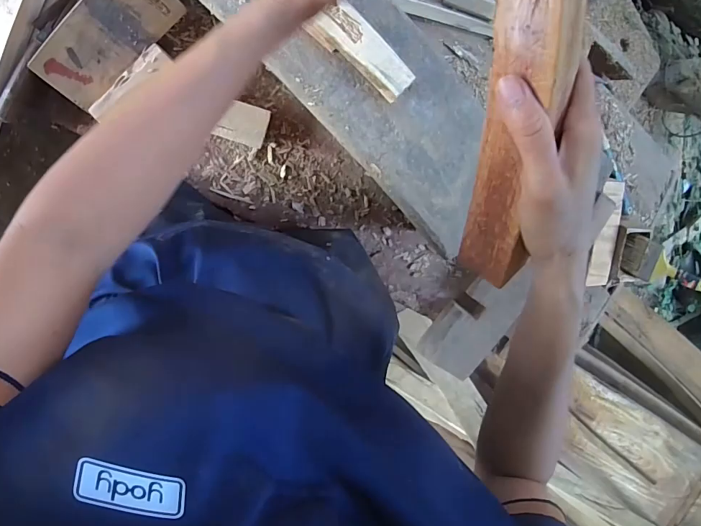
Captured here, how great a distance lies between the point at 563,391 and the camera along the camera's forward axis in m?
0.291

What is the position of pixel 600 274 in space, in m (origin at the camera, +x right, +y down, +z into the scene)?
(0.443, 0.029, 0.685)

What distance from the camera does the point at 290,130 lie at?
56.8cm

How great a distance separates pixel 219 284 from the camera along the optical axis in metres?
0.328

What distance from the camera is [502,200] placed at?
0.839 ft

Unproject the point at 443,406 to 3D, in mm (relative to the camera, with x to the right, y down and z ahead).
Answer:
(265, 387, 1144)

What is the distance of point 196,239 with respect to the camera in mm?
350

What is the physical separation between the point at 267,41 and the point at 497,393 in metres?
0.312

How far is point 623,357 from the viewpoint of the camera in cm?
117.3

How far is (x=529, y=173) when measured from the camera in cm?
21.8

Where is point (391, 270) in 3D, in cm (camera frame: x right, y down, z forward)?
(6.2, 1.1, 66.2)

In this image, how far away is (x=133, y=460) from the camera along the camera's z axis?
129 millimetres

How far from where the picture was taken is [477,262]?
0.293 metres
